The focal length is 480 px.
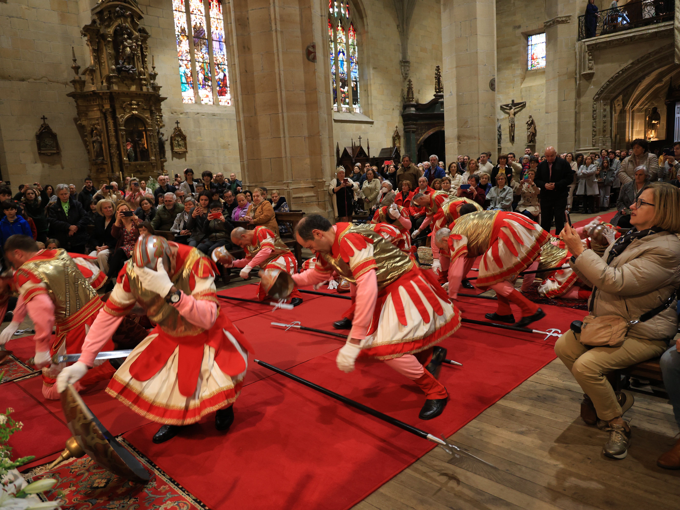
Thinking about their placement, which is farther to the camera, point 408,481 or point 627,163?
point 627,163

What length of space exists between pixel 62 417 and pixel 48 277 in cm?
108

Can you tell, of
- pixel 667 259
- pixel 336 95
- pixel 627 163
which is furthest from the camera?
pixel 336 95

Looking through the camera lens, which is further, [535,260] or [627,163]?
[627,163]

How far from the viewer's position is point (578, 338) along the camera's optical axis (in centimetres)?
299

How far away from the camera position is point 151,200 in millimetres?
9419

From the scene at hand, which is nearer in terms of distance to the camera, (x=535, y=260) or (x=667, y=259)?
(x=667, y=259)

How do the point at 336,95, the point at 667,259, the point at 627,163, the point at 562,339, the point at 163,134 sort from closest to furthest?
1. the point at 667,259
2. the point at 562,339
3. the point at 627,163
4. the point at 163,134
5. the point at 336,95

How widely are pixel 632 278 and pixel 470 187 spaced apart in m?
6.83

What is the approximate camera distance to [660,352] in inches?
110

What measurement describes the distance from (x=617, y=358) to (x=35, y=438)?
12.4ft

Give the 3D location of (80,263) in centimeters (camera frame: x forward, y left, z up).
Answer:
(445, 242, -8)

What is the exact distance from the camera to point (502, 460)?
280cm

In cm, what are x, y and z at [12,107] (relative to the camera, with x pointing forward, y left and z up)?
(1310, 900, 406)

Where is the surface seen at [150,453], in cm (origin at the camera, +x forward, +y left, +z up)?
(306, 121, -127)

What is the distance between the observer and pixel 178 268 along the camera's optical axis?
9.79 ft

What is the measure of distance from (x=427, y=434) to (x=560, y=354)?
1.00 metres

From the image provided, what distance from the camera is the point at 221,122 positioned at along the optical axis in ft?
57.3

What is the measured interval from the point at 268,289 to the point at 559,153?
18183 mm

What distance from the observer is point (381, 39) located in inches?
908

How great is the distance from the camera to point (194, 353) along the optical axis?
3.02 meters

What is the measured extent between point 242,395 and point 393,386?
1.21 metres

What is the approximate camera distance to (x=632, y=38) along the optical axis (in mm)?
17228
